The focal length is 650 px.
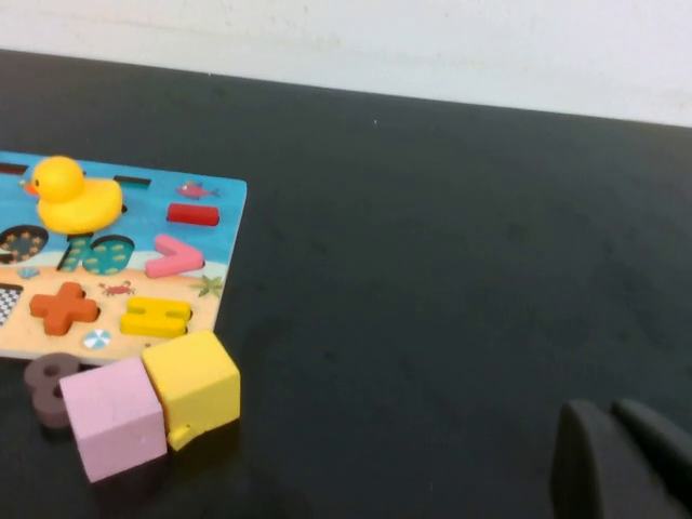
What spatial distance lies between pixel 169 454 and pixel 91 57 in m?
0.42

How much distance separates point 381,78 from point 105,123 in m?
0.25

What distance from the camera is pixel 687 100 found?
2.003 feet

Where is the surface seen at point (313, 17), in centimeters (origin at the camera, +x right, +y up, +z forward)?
(-2.1, 21.4, 56.5)

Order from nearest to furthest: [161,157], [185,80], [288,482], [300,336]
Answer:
1. [288,482]
2. [300,336]
3. [161,157]
4. [185,80]

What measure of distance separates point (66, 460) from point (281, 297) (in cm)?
14.0

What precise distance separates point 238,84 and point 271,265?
0.23 metres

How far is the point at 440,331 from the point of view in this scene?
0.37 m

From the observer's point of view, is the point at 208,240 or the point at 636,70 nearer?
the point at 208,240

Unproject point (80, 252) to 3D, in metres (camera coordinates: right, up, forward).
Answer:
(-0.148, 0.008, 0.378)

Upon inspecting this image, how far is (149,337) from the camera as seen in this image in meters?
0.33

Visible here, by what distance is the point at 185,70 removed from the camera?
1.846ft

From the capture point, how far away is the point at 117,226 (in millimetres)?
400

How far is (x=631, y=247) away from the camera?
0.46 meters

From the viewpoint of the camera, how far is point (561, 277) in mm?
423

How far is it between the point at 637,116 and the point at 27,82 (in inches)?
21.12

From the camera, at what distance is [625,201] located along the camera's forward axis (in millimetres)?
501

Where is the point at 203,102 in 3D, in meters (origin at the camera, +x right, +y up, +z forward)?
(-0.108, 0.134, 0.534)

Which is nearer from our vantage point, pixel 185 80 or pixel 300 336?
pixel 300 336

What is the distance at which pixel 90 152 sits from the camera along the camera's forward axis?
1.507 ft

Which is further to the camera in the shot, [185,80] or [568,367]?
[185,80]

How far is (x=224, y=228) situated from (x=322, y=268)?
0.07 meters

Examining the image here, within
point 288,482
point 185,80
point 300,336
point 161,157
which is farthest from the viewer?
point 185,80
